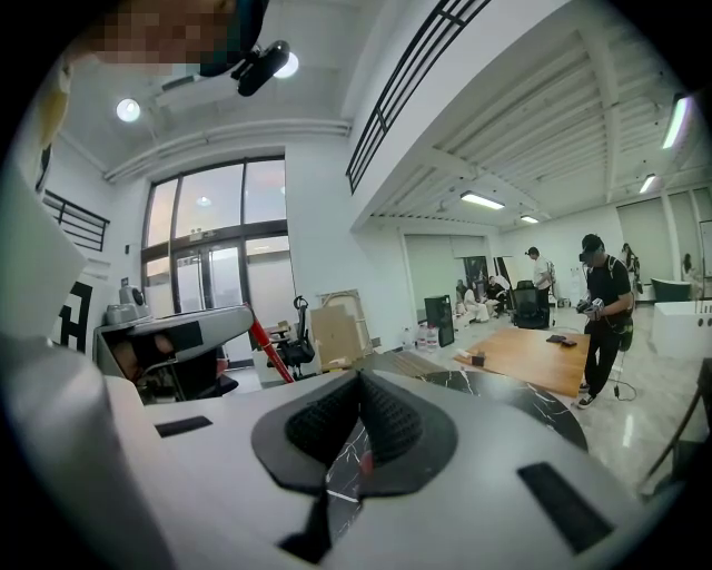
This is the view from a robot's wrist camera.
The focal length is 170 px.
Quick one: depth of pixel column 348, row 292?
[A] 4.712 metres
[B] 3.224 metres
[B] 3.224 metres
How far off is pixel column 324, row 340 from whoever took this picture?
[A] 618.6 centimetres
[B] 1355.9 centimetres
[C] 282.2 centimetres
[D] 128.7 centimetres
[C] 282.2 centimetres
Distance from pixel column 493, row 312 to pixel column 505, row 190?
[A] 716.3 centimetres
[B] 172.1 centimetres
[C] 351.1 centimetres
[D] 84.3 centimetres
[C] 351.1 centimetres
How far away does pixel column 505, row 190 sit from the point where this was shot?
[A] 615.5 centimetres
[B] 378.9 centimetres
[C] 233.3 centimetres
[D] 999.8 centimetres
[C] 233.3 centimetres
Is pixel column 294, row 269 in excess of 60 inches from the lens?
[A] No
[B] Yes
[B] Yes
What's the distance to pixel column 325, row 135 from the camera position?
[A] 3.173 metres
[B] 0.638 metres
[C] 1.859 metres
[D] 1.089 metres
[A] 3.173 metres
